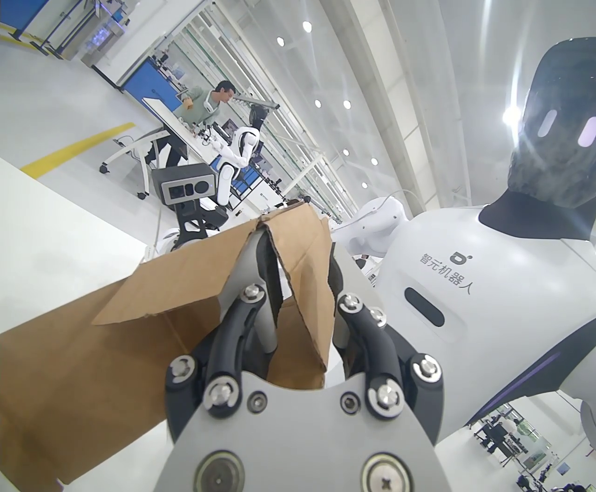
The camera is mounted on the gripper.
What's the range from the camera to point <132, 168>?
Approximately 93.0 inches
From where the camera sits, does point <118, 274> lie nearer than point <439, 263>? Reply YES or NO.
NO
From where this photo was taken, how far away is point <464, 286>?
Approximately 10.5 inches
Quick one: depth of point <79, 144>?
Approximately 74.3 inches
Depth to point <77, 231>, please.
Approximately 17.4 inches
